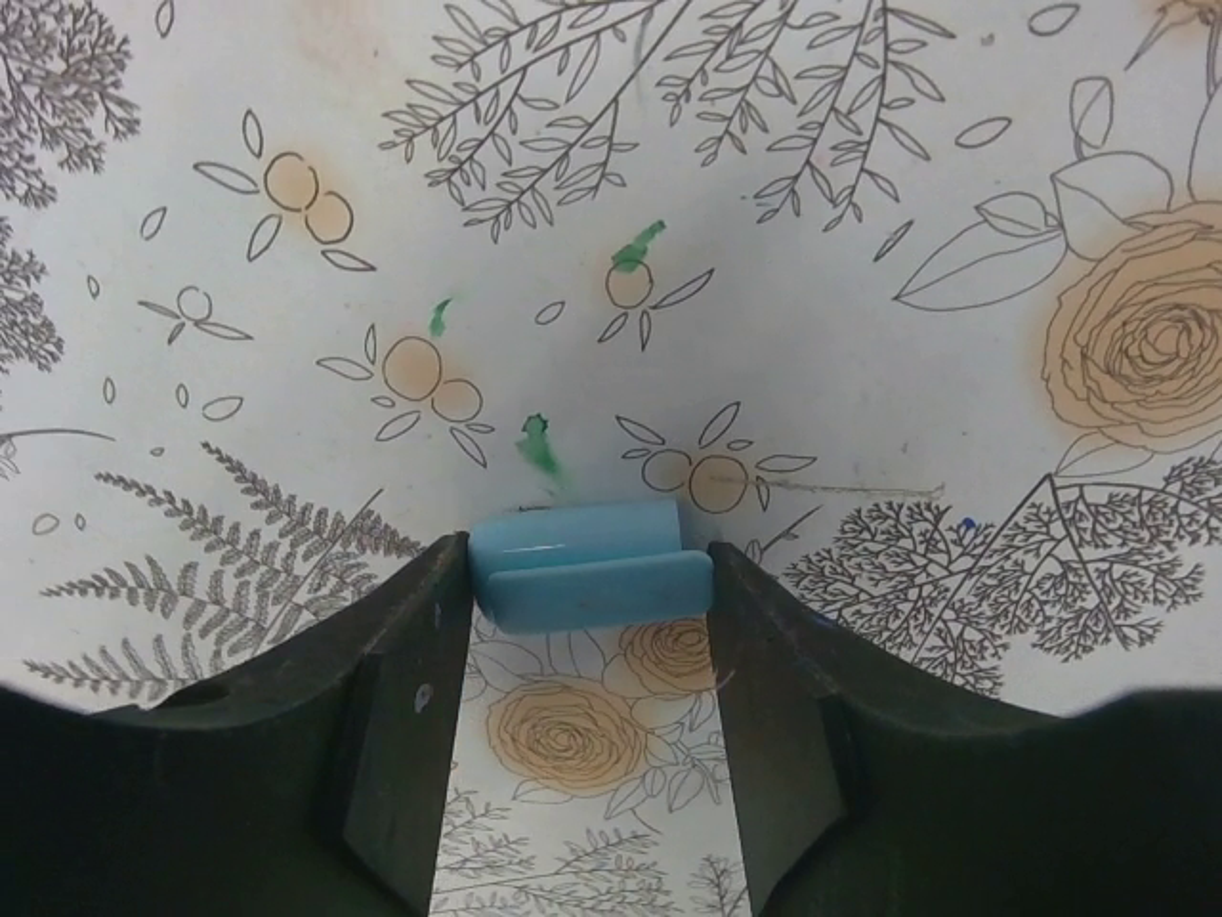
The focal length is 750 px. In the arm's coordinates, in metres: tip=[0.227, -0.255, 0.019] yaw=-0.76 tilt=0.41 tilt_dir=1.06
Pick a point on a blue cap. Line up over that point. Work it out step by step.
Blue cap: pixel (608, 564)
Spot straight below the gripper: (589, 555)
Gap right in the picture ~ 0.005 m
Gap up in the picture ~ 0.009 m
Picture right, in the arm's axes = (cos(yaw), sin(yaw)) = (cos(-0.76), sin(-0.76)) = (0.725, -0.689)
Picture up, in the arm's axes = (-sin(yaw), cos(yaw)) = (0.689, 0.725)
Move = gap right * picture right + gap up * picture up = 0.005 * (0.725, -0.689) + 0.009 * (0.689, 0.725) = (0.010, 0.003) m
Goal = tip + move = (0.227, -0.255) + (0.010, 0.003) = (0.237, -0.252) m
Length of the move = sqrt(0.010**2 + 0.003**2) = 0.010 m
Lined up already (within 0.02 m)? 0.010 < 0.02, so yes
